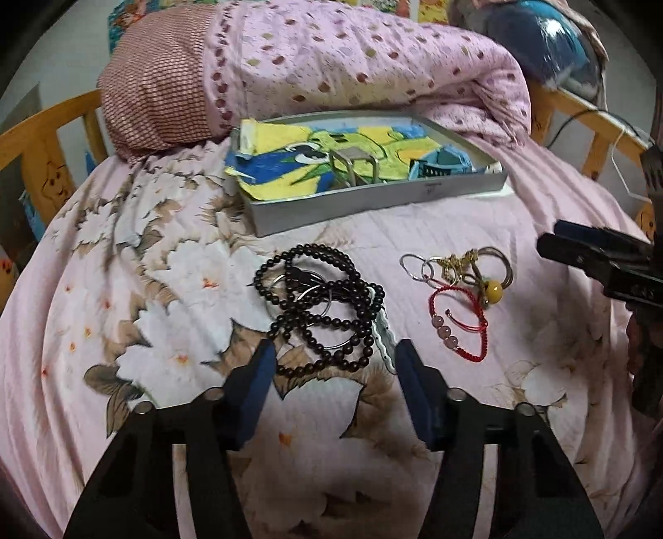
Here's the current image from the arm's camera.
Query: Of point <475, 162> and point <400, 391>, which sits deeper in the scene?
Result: Point <475, 162>.
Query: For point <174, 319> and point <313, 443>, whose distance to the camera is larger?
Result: Point <174, 319>.
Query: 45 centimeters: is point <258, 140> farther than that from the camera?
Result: No.
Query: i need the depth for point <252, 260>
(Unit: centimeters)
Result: Around 19.0 centimeters.
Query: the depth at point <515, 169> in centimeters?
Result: Around 33.4 centimeters.
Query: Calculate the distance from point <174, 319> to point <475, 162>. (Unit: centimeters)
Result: Around 43.4 centimeters.
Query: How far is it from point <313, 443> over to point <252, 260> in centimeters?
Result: Around 13.8 centimeters.
